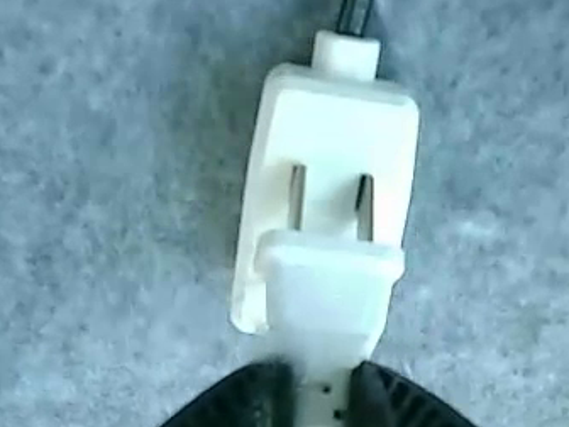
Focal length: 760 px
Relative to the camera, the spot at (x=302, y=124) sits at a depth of 12 centimeters.
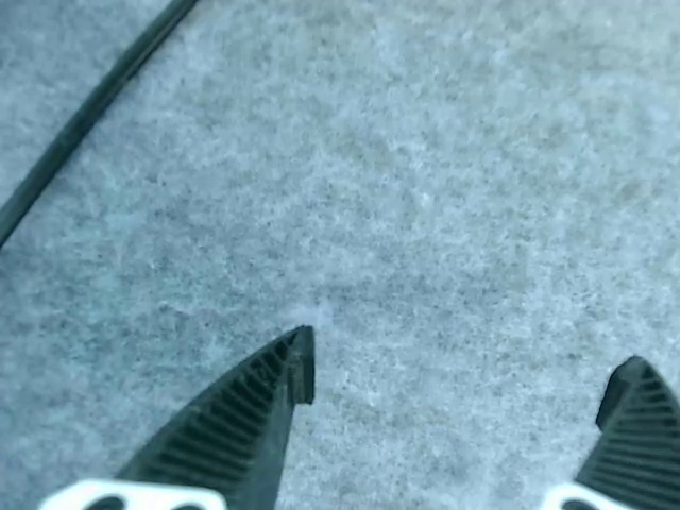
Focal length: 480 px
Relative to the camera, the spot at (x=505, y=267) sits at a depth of 14 centimeters.
